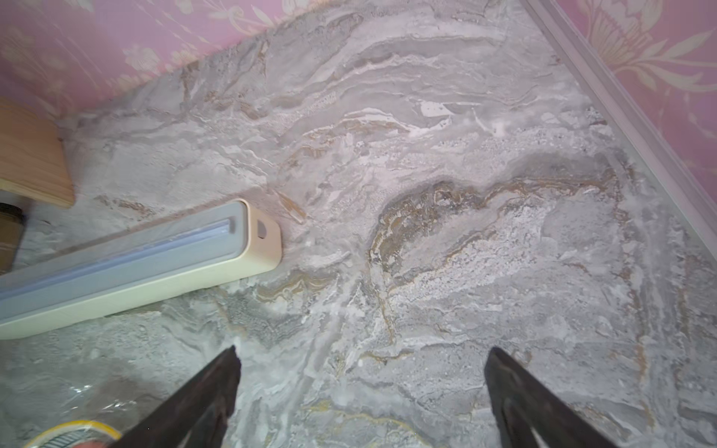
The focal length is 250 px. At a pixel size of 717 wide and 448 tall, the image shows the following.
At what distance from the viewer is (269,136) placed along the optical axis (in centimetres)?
32.4

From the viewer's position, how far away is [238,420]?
8.73 inches

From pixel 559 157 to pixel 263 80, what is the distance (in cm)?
37.4

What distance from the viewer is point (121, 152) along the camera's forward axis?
38.2cm

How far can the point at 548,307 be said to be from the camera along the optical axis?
0.650 ft

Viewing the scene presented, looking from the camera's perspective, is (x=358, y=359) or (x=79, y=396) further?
(x=79, y=396)

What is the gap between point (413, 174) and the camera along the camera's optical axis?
0.858ft

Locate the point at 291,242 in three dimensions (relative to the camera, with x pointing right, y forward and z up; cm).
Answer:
(-7.2, 26.8, -2.2)

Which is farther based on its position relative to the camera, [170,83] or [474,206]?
[170,83]

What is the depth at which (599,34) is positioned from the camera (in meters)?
0.300

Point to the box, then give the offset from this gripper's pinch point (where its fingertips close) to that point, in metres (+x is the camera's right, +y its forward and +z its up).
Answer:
[135, 263], offset (-0.204, 0.133, 0.013)

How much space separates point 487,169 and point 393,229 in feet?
0.350

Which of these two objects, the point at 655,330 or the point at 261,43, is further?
the point at 261,43

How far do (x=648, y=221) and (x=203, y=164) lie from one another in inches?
18.34

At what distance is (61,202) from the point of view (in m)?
0.354

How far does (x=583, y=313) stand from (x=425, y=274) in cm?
11.9

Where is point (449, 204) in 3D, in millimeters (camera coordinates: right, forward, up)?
(87, 243, 14)

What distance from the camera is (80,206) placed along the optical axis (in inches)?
14.24
